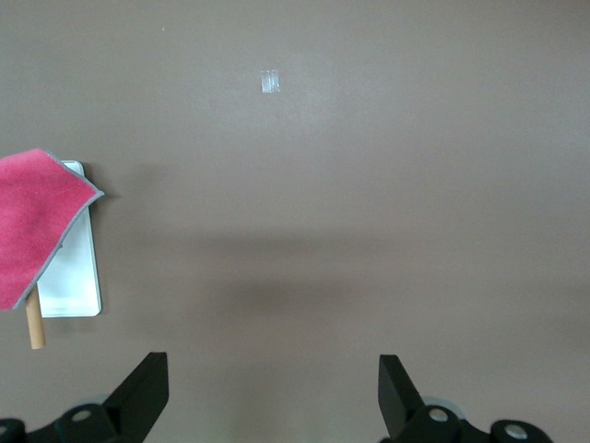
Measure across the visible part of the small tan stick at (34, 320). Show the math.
True span: about 7.8 cm
Edge pixels: (30, 291), (38, 348)
Span in pixels = sqrt((38 - 30)^2 + (348 - 291)^2) = 58 px
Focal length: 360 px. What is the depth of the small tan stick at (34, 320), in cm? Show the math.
Depth = focal length * true span / span in pixels = 360 * 7.8 / 58 = 48.4 cm
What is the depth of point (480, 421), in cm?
61.5
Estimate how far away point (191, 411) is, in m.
0.603
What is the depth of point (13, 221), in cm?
42.6
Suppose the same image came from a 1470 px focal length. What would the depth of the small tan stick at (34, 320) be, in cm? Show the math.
Depth = focal length * true span / span in pixels = 1470 * 7.8 / 58 = 197.7 cm
